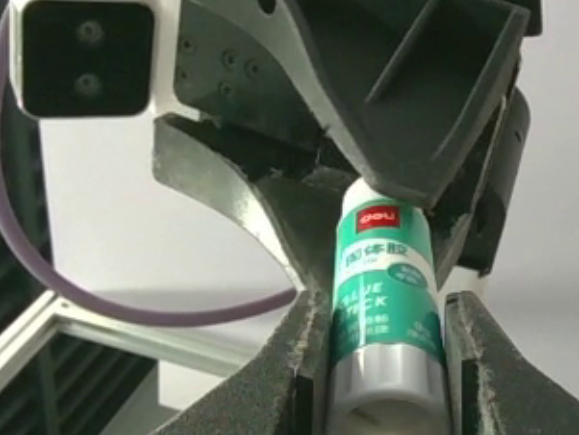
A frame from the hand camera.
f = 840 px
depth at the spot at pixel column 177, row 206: 36.3 inches
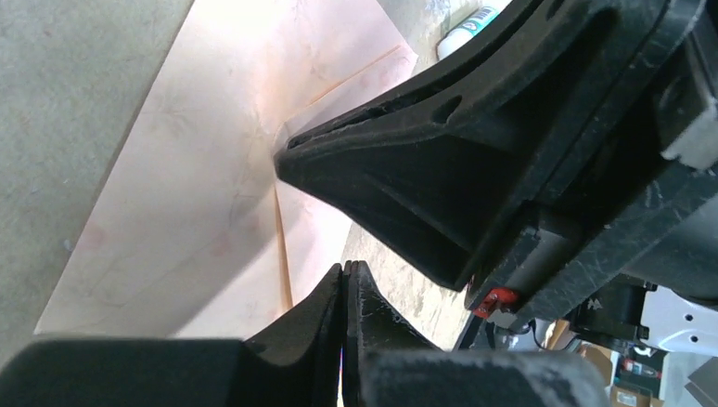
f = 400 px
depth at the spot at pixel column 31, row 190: 3.8 inches
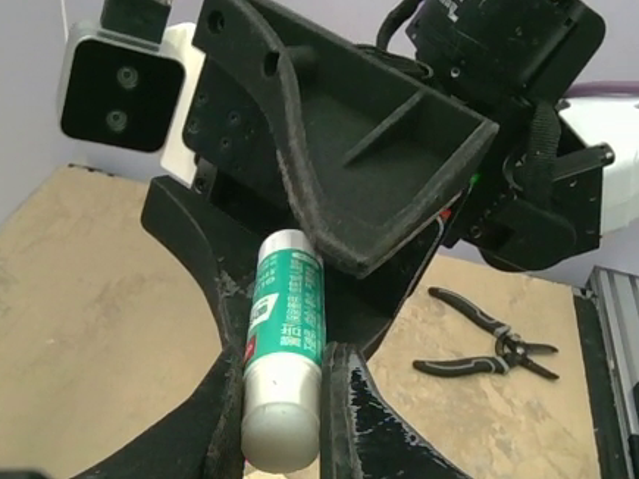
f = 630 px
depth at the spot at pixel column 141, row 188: 33.6 inches
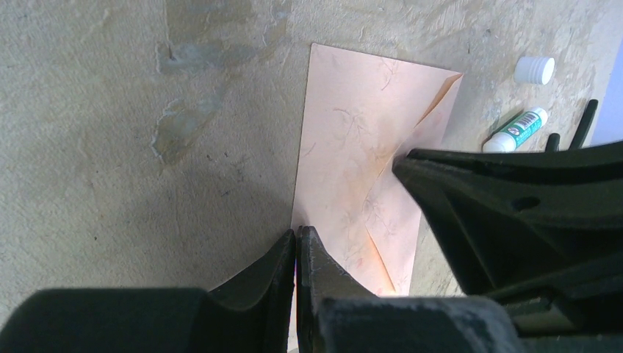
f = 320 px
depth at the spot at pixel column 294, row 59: 4.8 inches
